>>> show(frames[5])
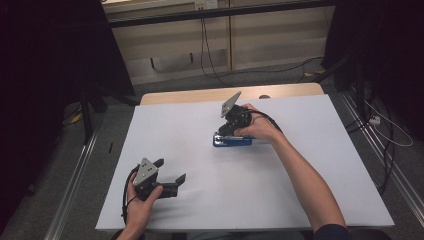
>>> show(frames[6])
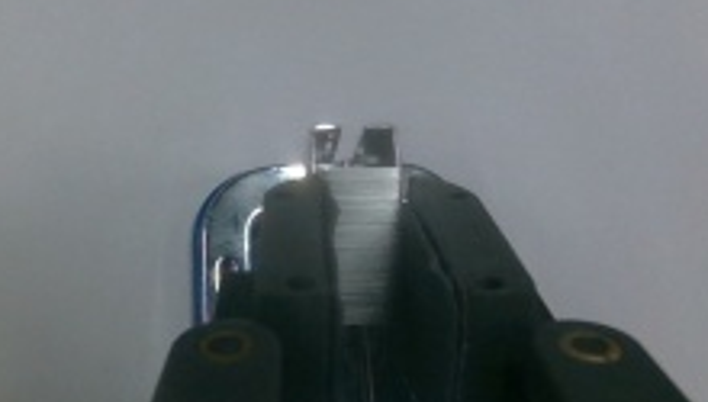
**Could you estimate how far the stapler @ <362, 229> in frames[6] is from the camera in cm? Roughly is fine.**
10

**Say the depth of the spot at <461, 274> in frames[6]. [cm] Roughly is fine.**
8

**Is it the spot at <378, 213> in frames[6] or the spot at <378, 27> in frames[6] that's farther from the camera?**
spot at <378, 27> in frames[6]

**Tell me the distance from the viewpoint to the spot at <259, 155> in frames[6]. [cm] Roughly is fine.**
16

